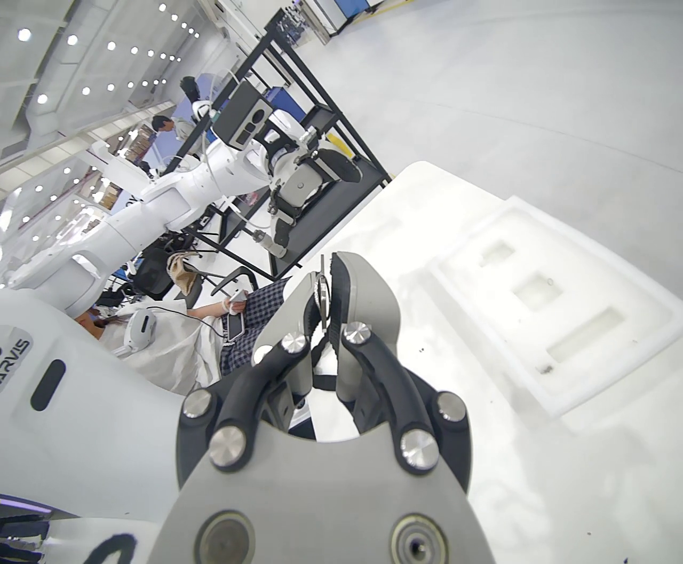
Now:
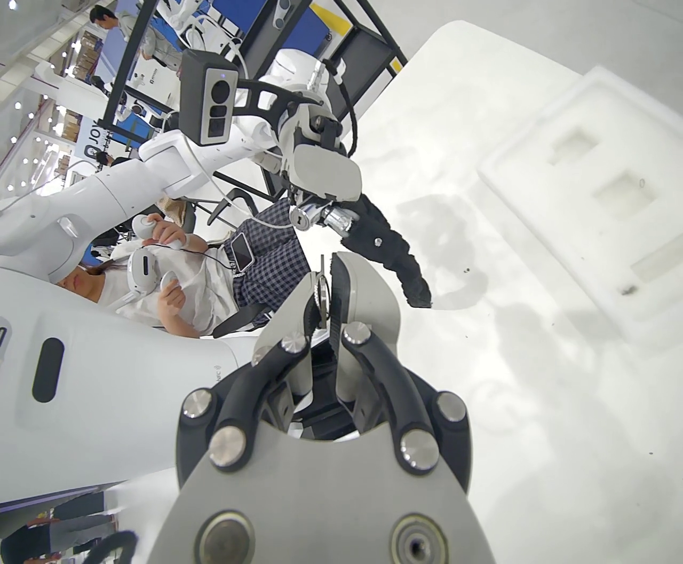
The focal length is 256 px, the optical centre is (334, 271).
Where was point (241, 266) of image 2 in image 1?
[232, 335]
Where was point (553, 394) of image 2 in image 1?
[493, 471]
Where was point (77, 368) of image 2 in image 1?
[70, 392]
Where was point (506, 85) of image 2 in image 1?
[453, 208]
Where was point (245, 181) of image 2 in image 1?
[252, 262]
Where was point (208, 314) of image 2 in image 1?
[192, 379]
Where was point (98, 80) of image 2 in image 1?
[146, 165]
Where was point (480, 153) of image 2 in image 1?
[433, 255]
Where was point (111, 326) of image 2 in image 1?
[107, 363]
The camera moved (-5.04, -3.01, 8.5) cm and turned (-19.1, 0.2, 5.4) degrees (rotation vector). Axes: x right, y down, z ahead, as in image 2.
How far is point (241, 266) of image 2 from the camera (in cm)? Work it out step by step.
In image 1: (232, 335)
Lens distortion: small
Corrected for the turn = (232, 335) rotated by (19.1, -0.2, -5.4) degrees = (237, 258)
Shift in y = 258 - 266 = -8 px, too small to triangulate
Estimated depth ≈ 91.5 cm
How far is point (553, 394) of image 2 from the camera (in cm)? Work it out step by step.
In image 1: (493, 471)
Lens distortion: too large to triangulate
Estimated depth ≈ 31.5 cm
